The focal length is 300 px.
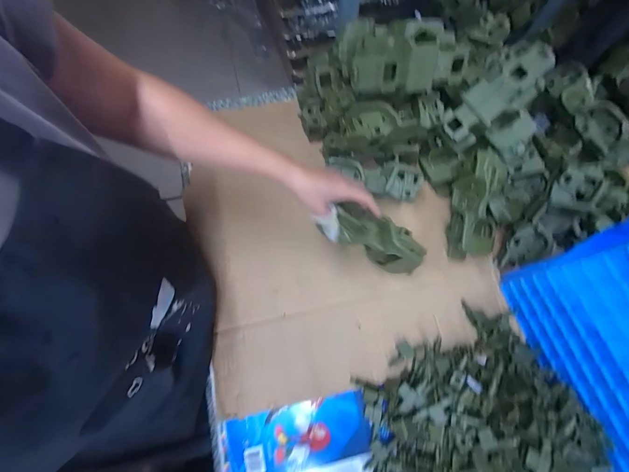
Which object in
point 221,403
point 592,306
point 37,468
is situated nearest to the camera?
point 37,468

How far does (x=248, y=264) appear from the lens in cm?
54.7

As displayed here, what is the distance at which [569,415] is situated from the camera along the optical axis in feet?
1.295

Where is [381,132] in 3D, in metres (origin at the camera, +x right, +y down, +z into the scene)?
(0.107, -0.166, 0.479)

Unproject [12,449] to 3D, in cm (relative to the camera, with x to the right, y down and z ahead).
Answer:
(-15.7, 11.1, 15.6)

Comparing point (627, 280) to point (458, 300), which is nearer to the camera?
point (627, 280)

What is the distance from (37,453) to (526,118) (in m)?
0.703

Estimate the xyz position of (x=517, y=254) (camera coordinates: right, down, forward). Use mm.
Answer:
(336, 30, 496)

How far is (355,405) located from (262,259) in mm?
287

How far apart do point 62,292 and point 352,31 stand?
0.478 m

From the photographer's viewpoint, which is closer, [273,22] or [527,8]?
[527,8]

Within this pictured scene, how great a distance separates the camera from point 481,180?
49.5 cm

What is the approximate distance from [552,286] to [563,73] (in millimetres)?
426

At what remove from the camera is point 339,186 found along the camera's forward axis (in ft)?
1.312

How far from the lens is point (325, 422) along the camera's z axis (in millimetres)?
458

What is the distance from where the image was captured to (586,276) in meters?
0.355

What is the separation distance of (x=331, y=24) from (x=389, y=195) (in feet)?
3.456

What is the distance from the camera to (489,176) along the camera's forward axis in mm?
484

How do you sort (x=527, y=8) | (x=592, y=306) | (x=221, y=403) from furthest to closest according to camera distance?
(x=527, y=8)
(x=221, y=403)
(x=592, y=306)

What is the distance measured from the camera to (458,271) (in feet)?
1.749

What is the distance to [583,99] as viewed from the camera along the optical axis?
20.76 inches

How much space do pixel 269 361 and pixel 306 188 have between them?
0.976ft

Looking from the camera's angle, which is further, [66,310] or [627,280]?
[627,280]
